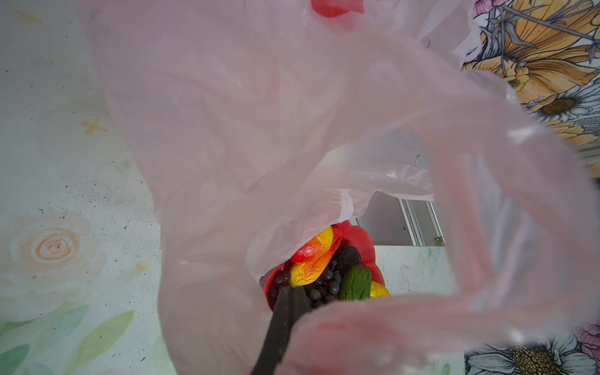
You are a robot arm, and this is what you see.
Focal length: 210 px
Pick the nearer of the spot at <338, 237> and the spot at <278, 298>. the spot at <278, 298>
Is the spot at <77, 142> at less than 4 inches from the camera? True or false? false
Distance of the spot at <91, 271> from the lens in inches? 8.9 inches
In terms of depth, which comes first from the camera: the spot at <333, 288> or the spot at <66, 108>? the spot at <66, 108>
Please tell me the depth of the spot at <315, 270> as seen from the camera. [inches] 12.6 inches
